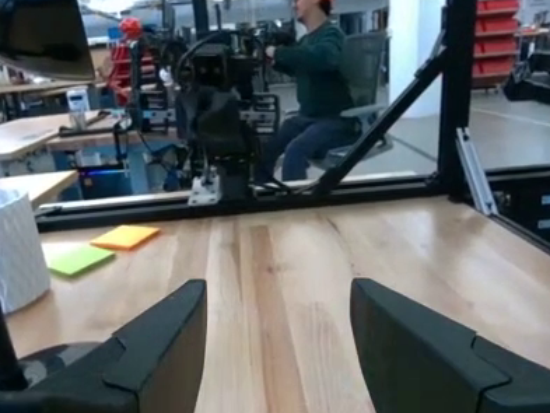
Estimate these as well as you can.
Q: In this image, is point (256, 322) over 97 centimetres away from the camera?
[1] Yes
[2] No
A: [2] No
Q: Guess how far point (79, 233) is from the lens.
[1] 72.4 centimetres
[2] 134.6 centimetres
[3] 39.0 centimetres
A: [1] 72.4 centimetres
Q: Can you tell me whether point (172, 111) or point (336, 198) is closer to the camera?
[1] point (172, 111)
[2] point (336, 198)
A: [1] point (172, 111)
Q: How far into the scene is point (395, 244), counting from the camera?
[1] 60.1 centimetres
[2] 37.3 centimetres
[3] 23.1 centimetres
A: [1] 60.1 centimetres
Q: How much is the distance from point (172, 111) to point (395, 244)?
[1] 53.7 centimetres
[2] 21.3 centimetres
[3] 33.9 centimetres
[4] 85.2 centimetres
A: [3] 33.9 centimetres
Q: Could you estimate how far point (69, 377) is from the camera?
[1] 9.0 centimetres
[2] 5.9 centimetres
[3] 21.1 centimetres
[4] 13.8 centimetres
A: [2] 5.9 centimetres
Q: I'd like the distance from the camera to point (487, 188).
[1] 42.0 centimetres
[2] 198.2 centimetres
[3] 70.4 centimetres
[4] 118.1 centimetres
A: [3] 70.4 centimetres
